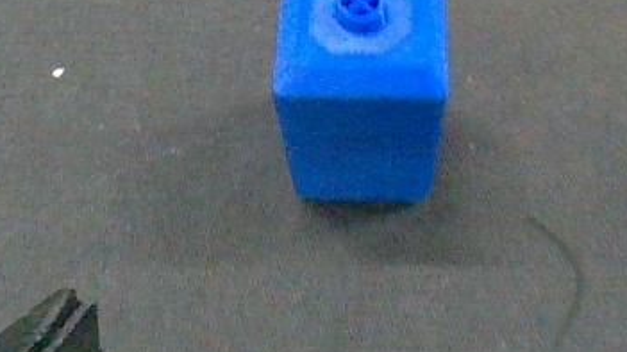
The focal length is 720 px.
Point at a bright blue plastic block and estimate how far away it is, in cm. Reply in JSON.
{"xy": [361, 41], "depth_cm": 19.5}
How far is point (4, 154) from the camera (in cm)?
26.4
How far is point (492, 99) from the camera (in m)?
0.265
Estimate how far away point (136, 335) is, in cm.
22.7
